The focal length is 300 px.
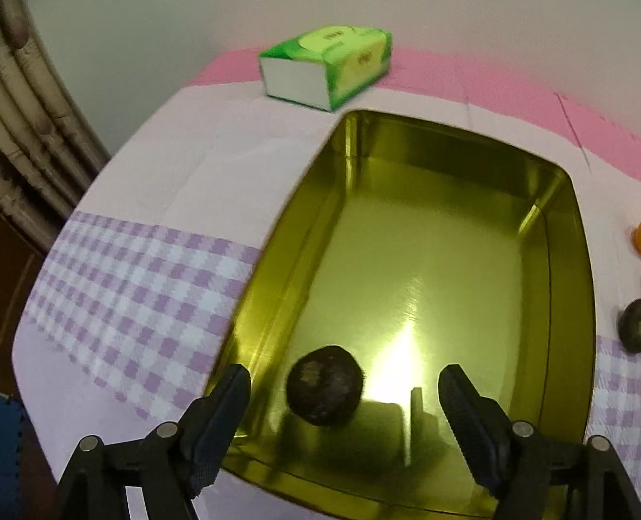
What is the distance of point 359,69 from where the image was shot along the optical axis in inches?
11.00

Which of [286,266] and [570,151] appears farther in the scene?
[570,151]

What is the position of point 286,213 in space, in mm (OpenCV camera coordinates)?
(-18, -24, 157)

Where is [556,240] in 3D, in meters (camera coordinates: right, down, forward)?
(0.170, -0.019, 0.169)

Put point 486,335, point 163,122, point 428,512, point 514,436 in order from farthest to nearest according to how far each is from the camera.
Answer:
point 163,122
point 486,335
point 428,512
point 514,436

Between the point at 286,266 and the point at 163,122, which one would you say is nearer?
the point at 286,266

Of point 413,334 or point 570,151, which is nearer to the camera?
point 413,334

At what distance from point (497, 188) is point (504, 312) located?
107mm

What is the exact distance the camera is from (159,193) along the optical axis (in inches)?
10.10

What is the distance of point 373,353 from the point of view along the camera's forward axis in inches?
6.43

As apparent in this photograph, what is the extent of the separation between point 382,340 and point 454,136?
153 mm

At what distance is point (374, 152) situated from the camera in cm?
23.2

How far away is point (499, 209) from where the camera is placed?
0.203 m

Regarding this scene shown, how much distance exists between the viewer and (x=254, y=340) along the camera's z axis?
15.3 centimetres

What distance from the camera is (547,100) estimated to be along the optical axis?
29.5cm

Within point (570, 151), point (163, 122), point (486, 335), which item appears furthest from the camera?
point (163, 122)

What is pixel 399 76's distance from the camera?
328mm

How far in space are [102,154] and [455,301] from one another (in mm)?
1175

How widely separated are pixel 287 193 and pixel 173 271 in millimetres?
105

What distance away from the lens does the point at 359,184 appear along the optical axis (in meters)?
0.227

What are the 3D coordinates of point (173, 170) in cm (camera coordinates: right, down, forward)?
(-14.9, -9.2, 27.1)

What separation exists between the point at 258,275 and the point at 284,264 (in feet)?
0.099

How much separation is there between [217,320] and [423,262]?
0.454ft
